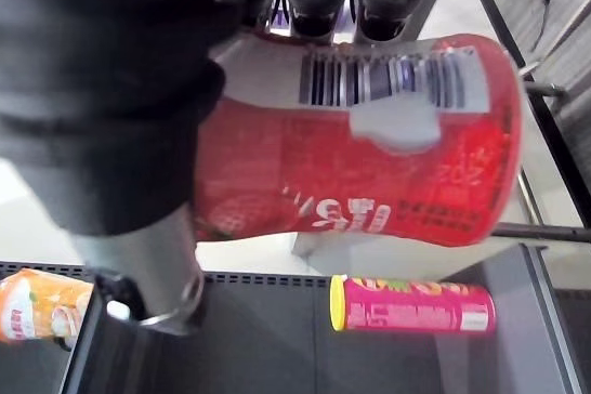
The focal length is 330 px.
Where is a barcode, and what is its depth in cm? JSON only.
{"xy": [338, 81], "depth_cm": 8.3}
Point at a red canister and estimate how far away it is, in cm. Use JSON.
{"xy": [391, 305], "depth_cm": 46.2}
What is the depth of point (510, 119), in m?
0.076
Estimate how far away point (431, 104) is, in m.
0.078
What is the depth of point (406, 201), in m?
0.085
